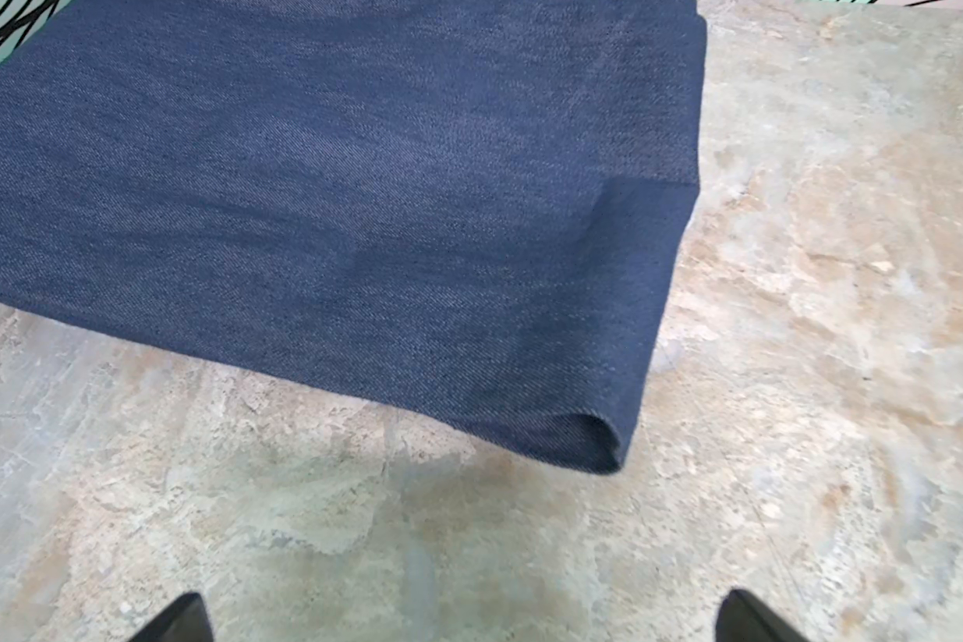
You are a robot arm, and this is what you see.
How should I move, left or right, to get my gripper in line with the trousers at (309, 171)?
Left.
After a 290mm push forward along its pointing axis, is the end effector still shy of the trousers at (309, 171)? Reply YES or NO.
NO.
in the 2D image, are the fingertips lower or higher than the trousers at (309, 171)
Lower.
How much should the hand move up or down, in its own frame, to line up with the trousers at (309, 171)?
Up: 35mm.
